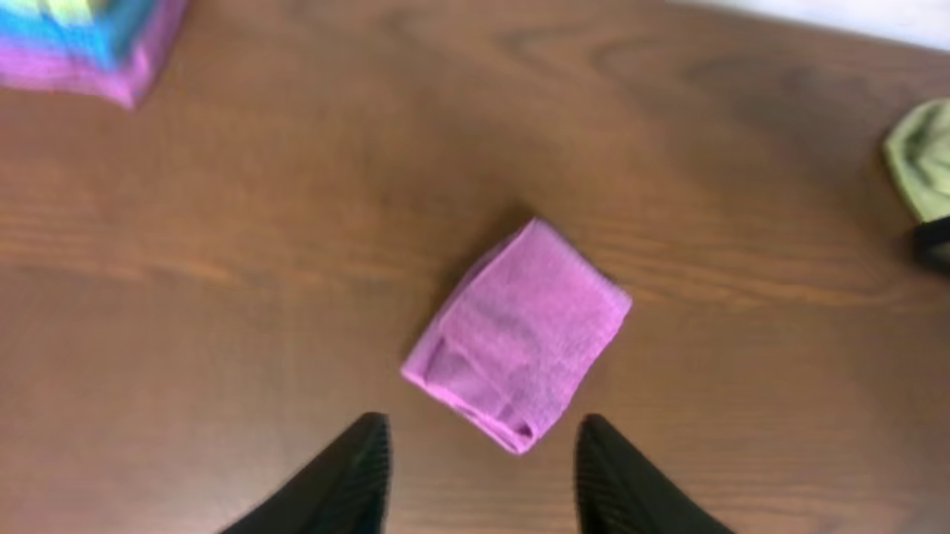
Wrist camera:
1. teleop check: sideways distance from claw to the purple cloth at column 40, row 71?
12.4 inches left.
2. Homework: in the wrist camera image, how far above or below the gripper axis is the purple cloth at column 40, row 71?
1.9 inches up.
